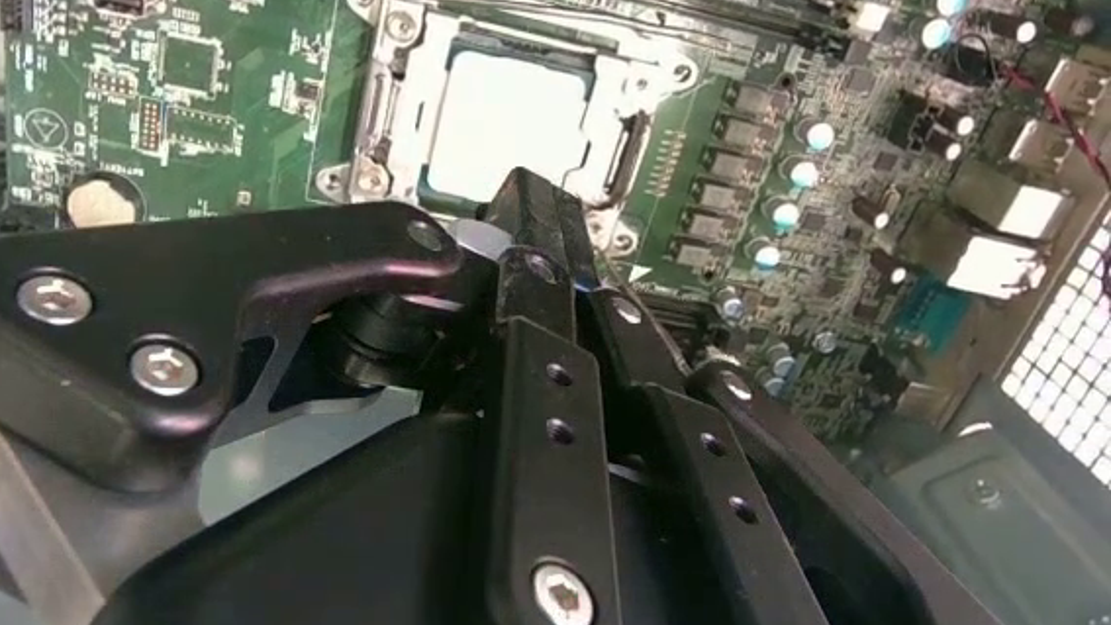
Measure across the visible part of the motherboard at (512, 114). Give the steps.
Real span ≈ 31.9 cm
Edges: (8, 114), (1096, 114)
Span in pixels = 1096 − 8 = 1088 px
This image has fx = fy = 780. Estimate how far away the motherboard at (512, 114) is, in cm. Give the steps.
Depth = focal length × real span / span in pixels = 780 × 31.9 / 1088 = 22.9 cm
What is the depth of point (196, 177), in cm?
23.9
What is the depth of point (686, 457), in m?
0.089
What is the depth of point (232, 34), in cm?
22.0
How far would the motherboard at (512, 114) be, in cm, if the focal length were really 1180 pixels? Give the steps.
Depth = focal length × real span / span in pixels = 1180 × 31.9 / 1088 = 34.6 cm
